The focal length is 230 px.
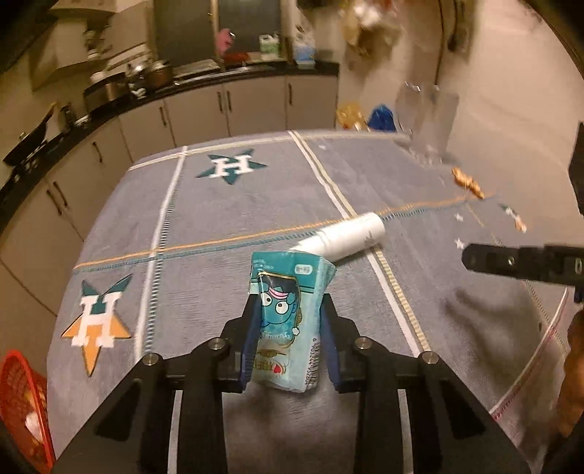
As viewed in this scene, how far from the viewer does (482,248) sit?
111mm

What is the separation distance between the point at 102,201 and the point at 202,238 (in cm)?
114.8

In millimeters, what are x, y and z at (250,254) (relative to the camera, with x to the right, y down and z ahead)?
(-36, 11, 201)

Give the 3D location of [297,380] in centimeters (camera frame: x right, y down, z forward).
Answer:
(0.4, 7.0, 9.9)

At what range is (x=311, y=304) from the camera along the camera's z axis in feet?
0.36

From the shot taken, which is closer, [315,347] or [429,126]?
[315,347]

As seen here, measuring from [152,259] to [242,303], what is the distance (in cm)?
10.9

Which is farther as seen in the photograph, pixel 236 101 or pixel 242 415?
pixel 236 101

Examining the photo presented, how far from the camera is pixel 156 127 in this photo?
3.564 ft

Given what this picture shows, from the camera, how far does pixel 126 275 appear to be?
179 millimetres

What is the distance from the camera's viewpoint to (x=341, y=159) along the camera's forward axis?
0.33 m

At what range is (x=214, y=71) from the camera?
124.7 cm

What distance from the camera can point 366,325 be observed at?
154mm

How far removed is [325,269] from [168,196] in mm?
249

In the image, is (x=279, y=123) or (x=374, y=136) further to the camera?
(x=279, y=123)

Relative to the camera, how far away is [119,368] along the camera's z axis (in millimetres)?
117

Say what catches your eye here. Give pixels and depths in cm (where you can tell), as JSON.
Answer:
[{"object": "grey cloth-covered table", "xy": [219, 204], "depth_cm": 25.1}, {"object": "white bottle", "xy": [347, 235], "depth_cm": 18.1}, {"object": "teal cartoon-printed juice pouch", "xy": [288, 314], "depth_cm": 10.9}, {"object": "red basket", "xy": [22, 401]}, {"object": "clear plastic bag", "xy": [430, 121]}]

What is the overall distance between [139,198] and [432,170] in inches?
18.77
